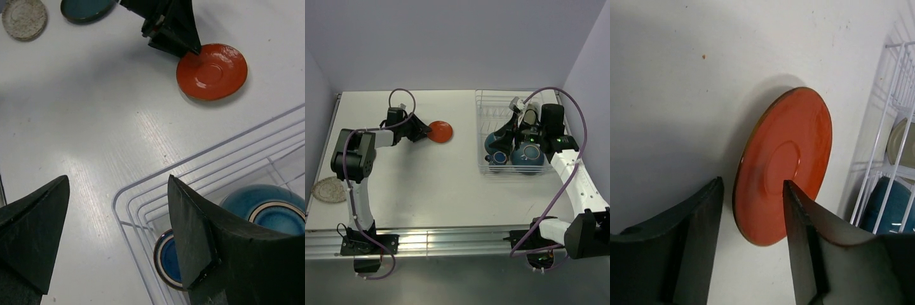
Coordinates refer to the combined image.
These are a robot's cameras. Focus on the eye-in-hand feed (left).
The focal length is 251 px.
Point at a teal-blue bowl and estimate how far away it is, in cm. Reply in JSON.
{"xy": [271, 210], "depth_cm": 25.6}
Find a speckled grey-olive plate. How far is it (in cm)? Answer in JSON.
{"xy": [25, 18], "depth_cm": 62.6}
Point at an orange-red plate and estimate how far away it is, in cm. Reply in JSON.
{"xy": [212, 71], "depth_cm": 43.8}
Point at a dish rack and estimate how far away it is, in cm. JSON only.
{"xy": [131, 210], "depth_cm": 38.6}
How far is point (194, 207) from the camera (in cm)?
9.5
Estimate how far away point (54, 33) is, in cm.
59.1
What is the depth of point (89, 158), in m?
0.437
